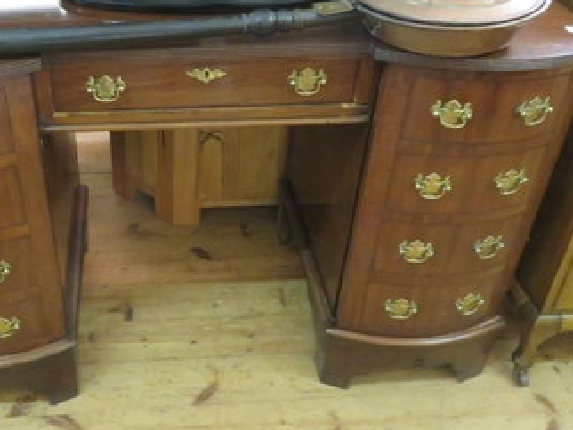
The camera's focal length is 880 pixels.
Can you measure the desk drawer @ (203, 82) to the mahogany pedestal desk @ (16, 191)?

0.34 m

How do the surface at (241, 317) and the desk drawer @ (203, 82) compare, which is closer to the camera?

The desk drawer @ (203, 82)

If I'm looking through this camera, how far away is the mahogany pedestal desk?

1.37 m

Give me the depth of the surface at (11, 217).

1.40 m

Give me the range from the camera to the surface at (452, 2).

1.24 m

